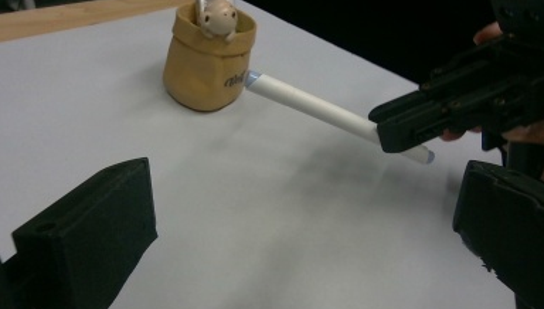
depth diff the surface at (346,153) - the surface at (115,210) = 24.0 cm
est. distance the surface at (367,233) to the surface at (115,210) = 21.1 cm
farther from lens, the surface at (510,177) or the surface at (367,233) = The surface at (367,233)
depth diff the surface at (104,27) - the surface at (21,260) = 31.2 cm
depth at the surface at (446,173) = 33.2 cm
